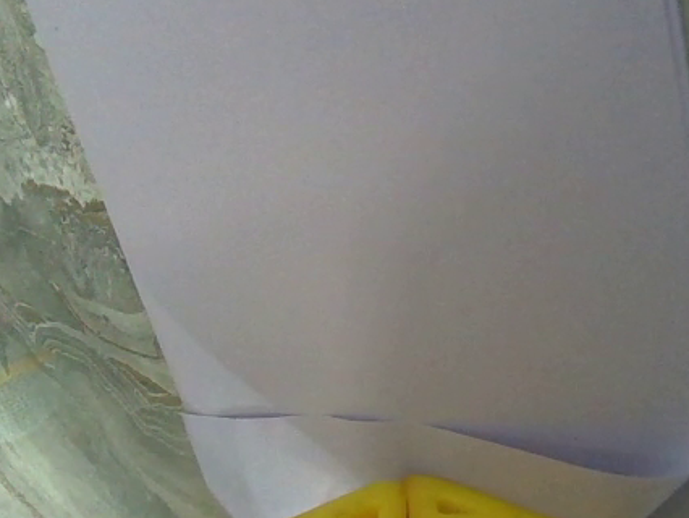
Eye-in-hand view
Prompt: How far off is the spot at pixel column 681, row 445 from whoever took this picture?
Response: 6.1 centimeters

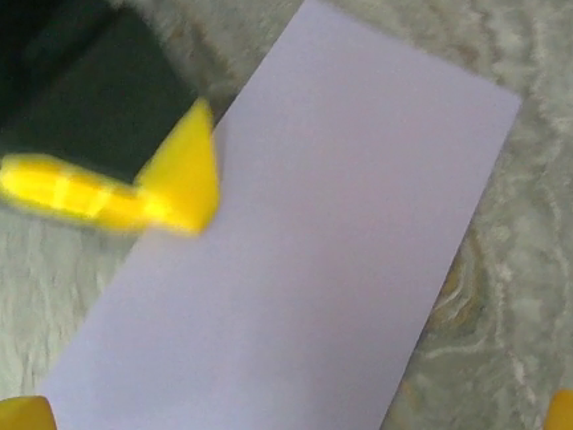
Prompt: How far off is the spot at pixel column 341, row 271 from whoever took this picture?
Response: 19.3 centimeters

